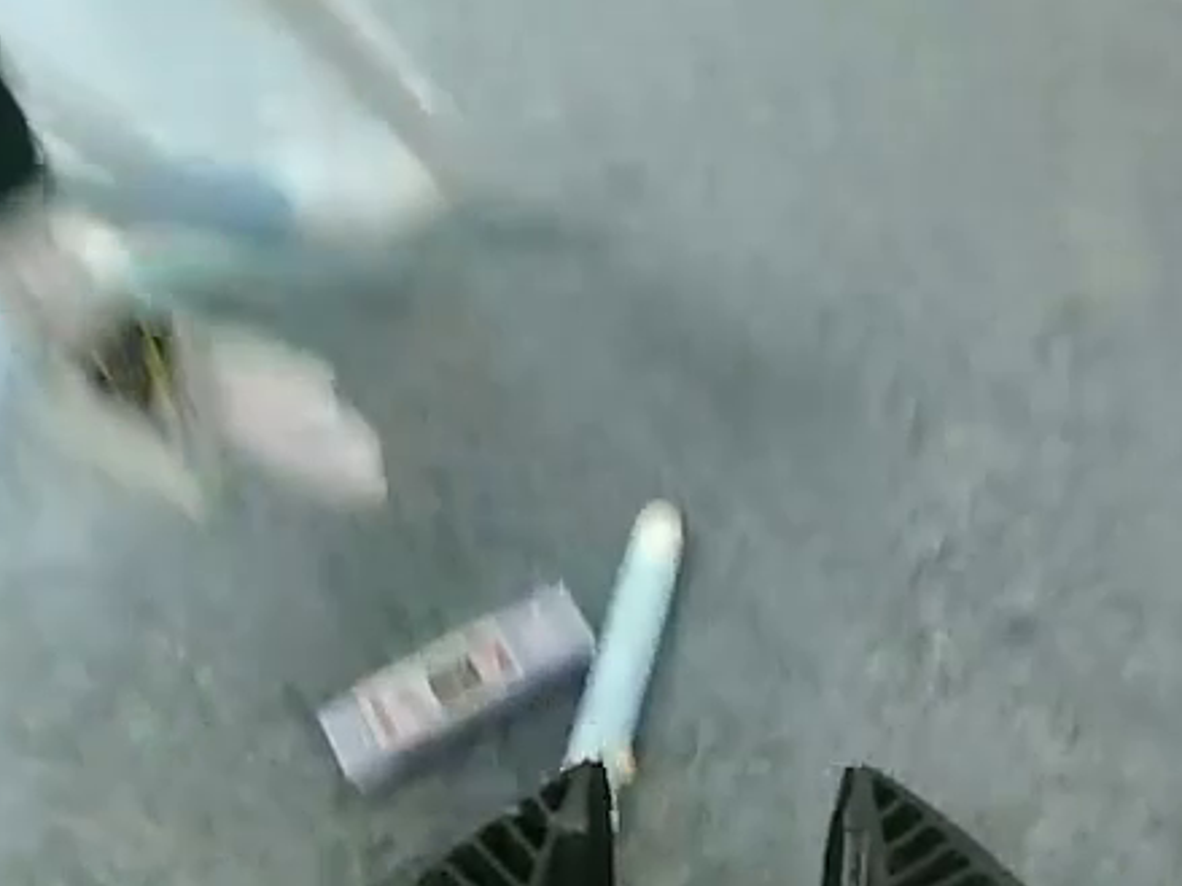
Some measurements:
Query: how long the small box @ (523, 647) in real life
A. 6.2 cm
B. 4.4 cm
Result: A
Query: Can I get the width of the small box @ (523, 647)?
Result: 2.2 cm.
Query: Range to the small box @ (523, 647)?
A. 207.8 cm
B. 54.6 cm
C. 106.5 cm
D. 28.0 cm
Result: D
